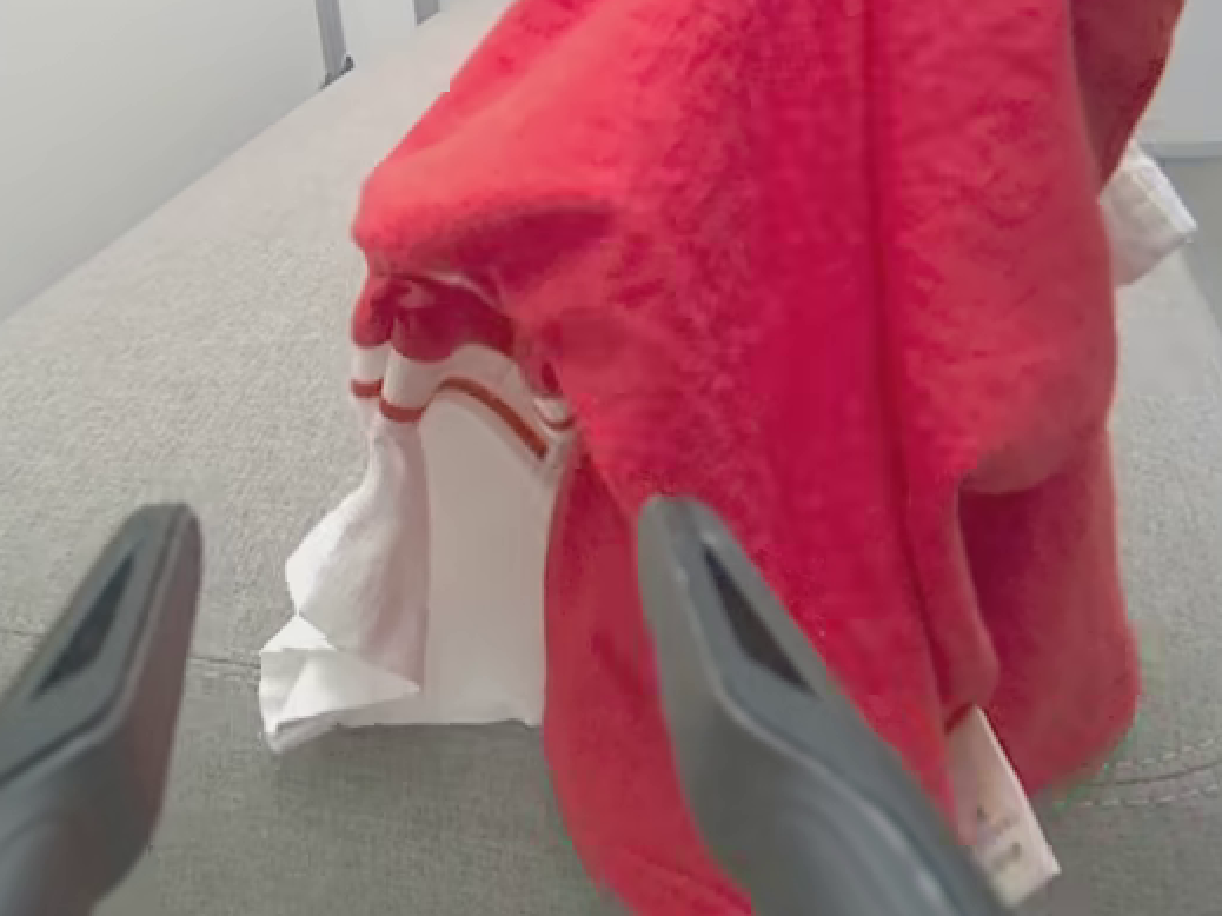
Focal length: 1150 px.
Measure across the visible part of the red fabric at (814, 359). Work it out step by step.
Real span ≈ 15.3 cm
Edges: (463, 72), (1124, 614)
Apparent span = √((1124 - 463)² + (614 - 72)²) = 855 px
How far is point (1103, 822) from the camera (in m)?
0.27
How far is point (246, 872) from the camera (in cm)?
34.0
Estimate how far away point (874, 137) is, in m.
0.17
